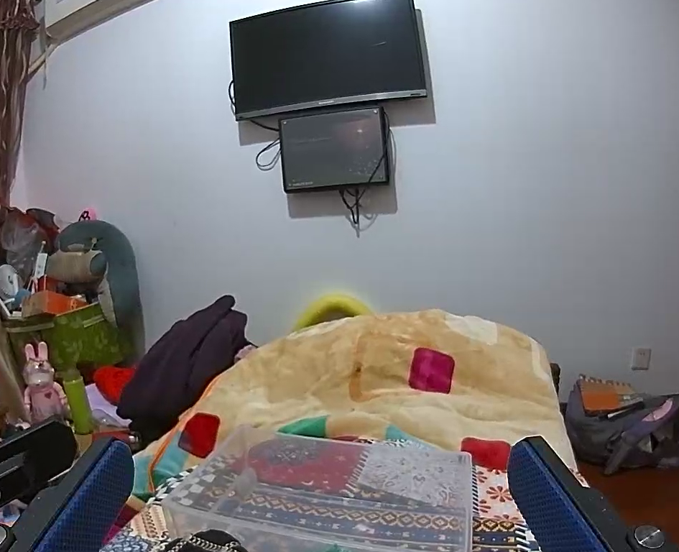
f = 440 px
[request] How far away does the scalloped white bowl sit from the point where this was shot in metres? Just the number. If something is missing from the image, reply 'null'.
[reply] null
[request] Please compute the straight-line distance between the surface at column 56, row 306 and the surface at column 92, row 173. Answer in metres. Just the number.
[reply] 0.72
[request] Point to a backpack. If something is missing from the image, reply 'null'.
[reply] column 627, row 425
